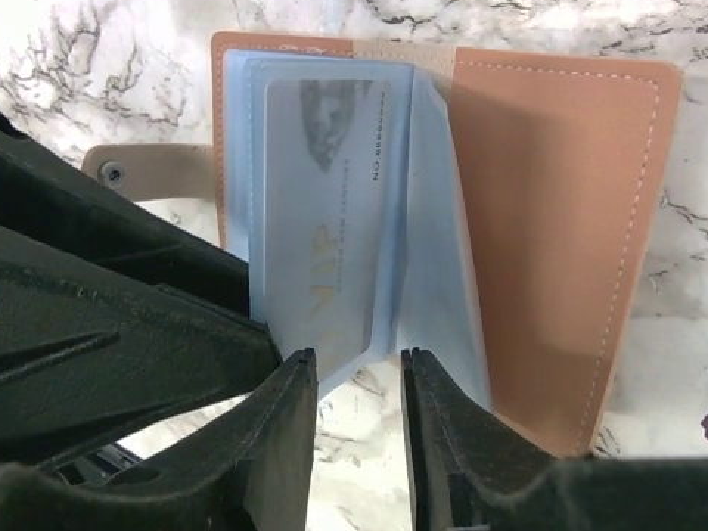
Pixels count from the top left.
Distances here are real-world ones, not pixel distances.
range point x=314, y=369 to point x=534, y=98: 3.5 inches
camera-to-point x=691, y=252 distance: 5.7 inches
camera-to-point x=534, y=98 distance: 5.4 inches
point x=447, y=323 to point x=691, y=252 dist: 2.6 inches
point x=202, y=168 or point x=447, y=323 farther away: point x=202, y=168
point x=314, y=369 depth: 6.0 inches
